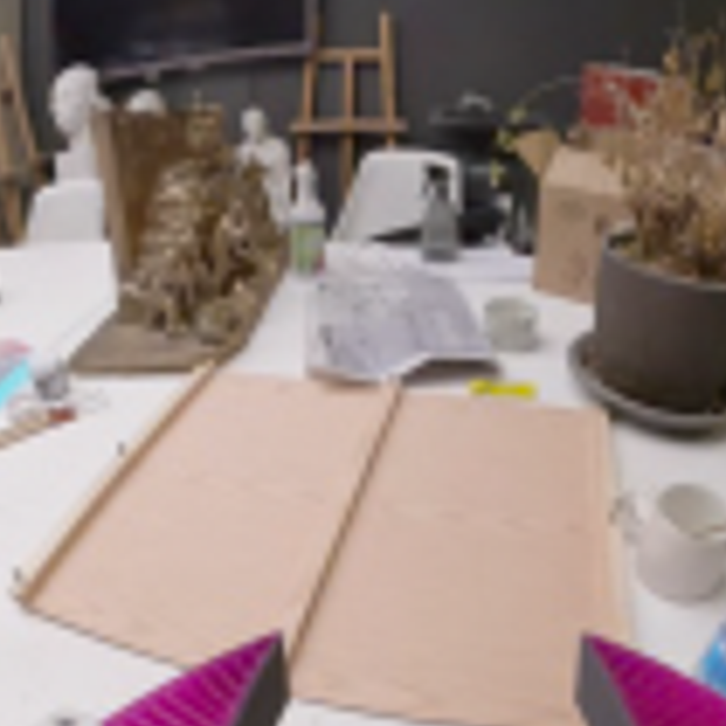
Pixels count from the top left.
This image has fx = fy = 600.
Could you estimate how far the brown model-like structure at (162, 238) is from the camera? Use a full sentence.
The photo places the brown model-like structure at (162, 238) at a depth of 94.6 centimeters.
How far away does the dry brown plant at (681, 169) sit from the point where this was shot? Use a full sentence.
Relative to the camera, the dry brown plant at (681, 169) sits at a depth of 68.6 centimeters.
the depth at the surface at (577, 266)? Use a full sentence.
The depth of the surface at (577, 266) is 104.5 centimeters.
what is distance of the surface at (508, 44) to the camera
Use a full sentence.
The distance from the camera to the surface at (508, 44) comes out to 235.4 centimeters.
